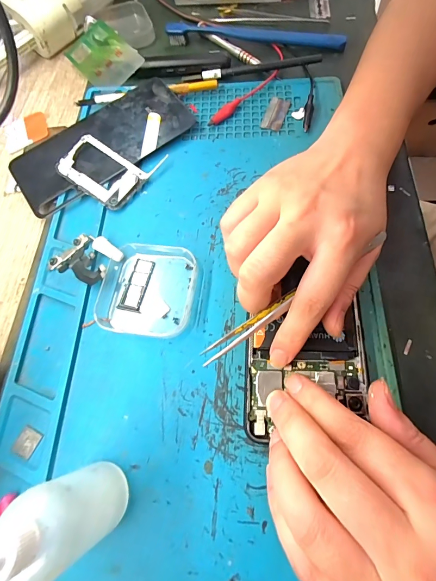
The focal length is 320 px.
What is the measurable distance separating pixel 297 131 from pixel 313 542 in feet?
0.890

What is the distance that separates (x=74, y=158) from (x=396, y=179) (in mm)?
267

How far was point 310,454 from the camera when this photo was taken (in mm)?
155

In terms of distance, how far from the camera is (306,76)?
275mm

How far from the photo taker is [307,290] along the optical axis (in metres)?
0.179

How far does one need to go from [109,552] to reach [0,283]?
193mm

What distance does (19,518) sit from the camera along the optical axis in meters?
0.151

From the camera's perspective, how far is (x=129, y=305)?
0.785ft

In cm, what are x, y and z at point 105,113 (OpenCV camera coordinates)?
(-10.2, -16.5, 28.4)

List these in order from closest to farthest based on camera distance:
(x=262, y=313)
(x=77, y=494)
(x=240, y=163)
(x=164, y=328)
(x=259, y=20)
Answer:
(x=77, y=494), (x=262, y=313), (x=164, y=328), (x=240, y=163), (x=259, y=20)

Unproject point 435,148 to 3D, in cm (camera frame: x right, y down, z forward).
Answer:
(78.5, -51.5, 101.2)

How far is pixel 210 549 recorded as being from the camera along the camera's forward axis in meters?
0.197

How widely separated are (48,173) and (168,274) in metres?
0.141

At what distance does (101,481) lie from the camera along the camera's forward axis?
190 mm

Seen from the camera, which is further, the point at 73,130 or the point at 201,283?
the point at 73,130

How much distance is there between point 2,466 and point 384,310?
253mm

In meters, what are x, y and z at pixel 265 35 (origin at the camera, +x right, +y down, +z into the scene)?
(0.048, -0.264, 0.290)

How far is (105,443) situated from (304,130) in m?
0.275

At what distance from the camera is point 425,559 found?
132mm

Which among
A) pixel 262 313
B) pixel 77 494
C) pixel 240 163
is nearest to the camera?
pixel 77 494

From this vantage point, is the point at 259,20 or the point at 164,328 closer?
the point at 164,328

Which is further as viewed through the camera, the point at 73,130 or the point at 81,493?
the point at 73,130

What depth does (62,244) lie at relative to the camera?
25.9 centimetres
